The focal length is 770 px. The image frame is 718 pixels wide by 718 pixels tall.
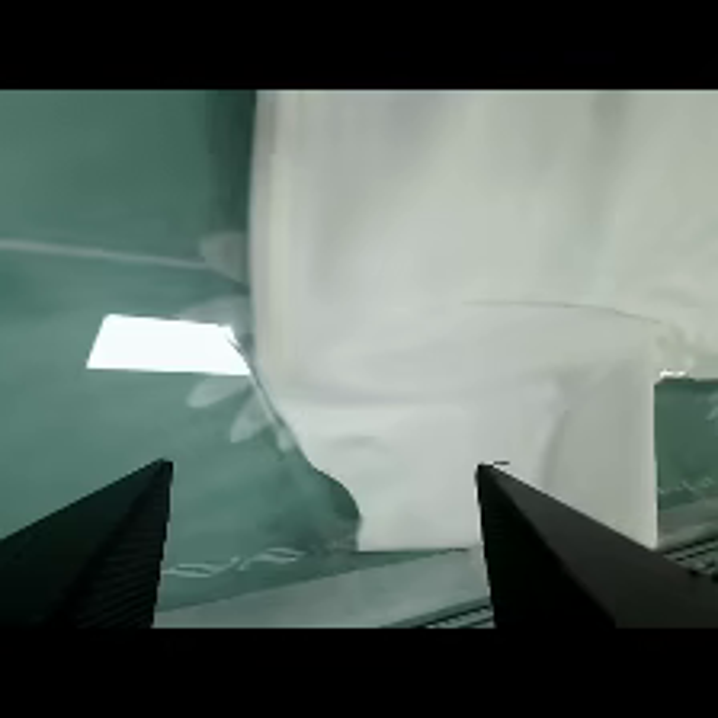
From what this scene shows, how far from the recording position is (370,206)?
0.659 feet

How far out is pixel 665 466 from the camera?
1.456 ft

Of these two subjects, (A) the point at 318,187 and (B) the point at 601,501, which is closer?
(A) the point at 318,187

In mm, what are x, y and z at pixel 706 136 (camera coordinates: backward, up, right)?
(-265, 81, 128)

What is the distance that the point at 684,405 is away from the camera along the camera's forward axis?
1.321 ft

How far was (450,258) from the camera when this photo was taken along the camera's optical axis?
230 millimetres

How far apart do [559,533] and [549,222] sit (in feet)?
0.576

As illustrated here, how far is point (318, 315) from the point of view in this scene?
0.214 metres

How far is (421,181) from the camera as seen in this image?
0.674ft

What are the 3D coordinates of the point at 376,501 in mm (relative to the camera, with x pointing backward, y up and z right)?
(-291, -49, 16)

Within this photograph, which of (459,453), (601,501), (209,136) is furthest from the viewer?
(601,501)

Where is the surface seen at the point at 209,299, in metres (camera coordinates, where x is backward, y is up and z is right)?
(-0.189, 0.018, -0.031)

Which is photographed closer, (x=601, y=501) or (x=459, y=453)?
(x=459, y=453)

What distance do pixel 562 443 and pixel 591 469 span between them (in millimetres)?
45

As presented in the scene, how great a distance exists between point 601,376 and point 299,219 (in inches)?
7.49

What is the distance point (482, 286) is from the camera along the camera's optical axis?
0.247 metres

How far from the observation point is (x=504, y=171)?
0.221 metres

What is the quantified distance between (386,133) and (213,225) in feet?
0.162

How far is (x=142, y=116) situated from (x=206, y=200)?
0.024 m

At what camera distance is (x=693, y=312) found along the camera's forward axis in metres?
0.343

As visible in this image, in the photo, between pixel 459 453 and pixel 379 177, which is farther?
pixel 459 453

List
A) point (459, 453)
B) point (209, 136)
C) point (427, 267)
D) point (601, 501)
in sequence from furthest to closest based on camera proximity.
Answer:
point (601, 501)
point (459, 453)
point (427, 267)
point (209, 136)

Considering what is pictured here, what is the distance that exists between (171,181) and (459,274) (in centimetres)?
10.4
